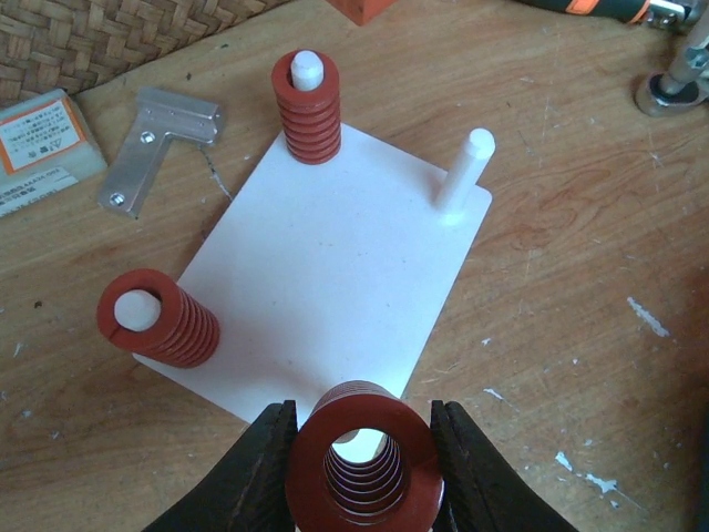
In terms of distance to the camera, which is greater: the spot at (x=566, y=294) or the spot at (x=606, y=133)?
spot at (x=606, y=133)
In terms of depth, which comes first from the camera: the spot at (x=133, y=204) or the spot at (x=682, y=114)?
spot at (x=133, y=204)
Which one's further back, the spot at (x=404, y=437) or the spot at (x=376, y=444)?
spot at (x=376, y=444)
How far away does the spot at (x=531, y=103) sit from the point where this was shot, in millimetres? A rough figure will do. Digits only.
272
